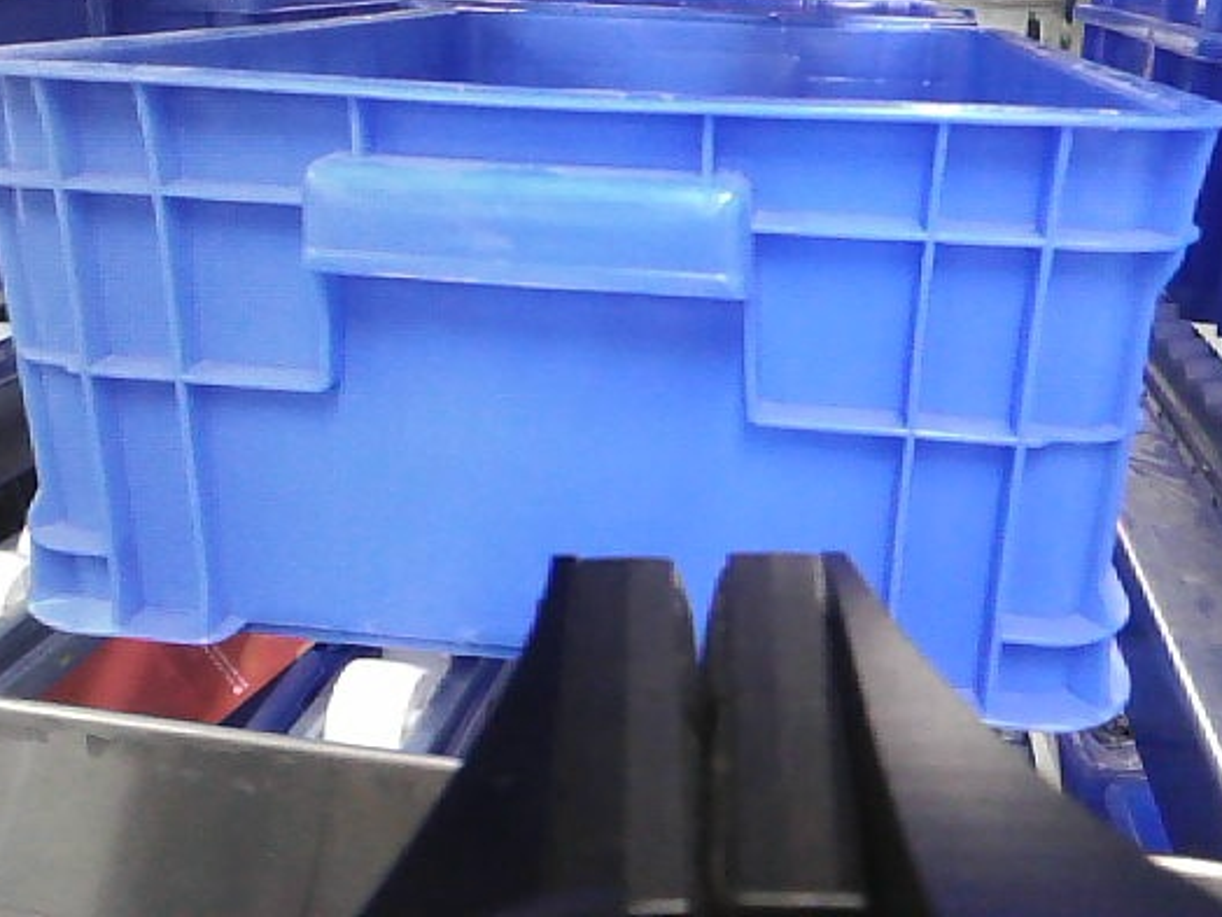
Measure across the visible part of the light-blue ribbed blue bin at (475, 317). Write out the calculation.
Real size ≈ 28.6 cm
Edges: (3, 269), (1142, 386)
Apparent size = sqrt((1142 - 3)^2 + (386 - 269)^2) = 1145 px
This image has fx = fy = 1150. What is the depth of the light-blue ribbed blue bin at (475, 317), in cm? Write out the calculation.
Depth = focal length * real size / apparent size = 1150 * 28.6 / 1145 = 28.7 cm
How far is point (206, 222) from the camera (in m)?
0.280
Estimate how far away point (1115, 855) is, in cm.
6.9
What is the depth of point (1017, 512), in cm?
28.6
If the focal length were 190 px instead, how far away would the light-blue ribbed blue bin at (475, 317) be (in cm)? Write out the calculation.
Depth = focal length * real size / apparent size = 190 * 28.6 / 1145 = 4.7 cm
